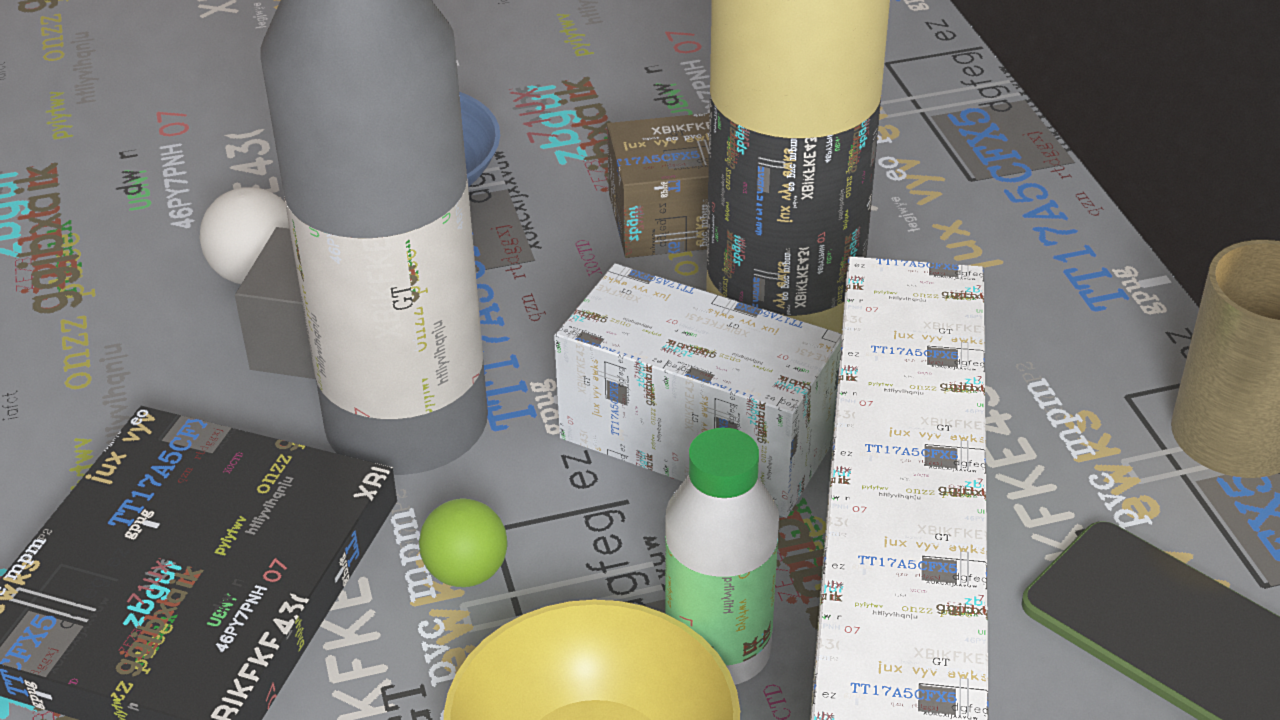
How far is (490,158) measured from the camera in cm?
110.1

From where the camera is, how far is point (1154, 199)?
5.042ft

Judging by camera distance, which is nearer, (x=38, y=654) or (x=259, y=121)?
(x=38, y=654)

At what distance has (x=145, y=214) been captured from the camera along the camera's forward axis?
1119mm

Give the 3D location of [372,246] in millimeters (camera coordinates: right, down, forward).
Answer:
(-125, -53, 847)

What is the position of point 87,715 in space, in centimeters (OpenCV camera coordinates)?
(-25.0, 16.1, 82.3)

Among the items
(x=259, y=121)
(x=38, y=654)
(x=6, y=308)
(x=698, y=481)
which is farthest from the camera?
(x=259, y=121)

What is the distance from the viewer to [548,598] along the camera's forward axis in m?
0.881

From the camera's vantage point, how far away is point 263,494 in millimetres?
900

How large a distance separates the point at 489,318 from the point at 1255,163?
65.8 cm

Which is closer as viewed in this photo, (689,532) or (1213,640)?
(689,532)

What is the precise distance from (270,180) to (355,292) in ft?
1.003

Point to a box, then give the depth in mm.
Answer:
[660,183], 1048 mm

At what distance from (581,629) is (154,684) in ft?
0.631

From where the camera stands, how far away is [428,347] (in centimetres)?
89.6

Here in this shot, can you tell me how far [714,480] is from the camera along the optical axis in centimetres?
76.6

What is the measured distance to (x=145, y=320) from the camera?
1.042 meters

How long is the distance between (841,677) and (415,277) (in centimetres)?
34.7
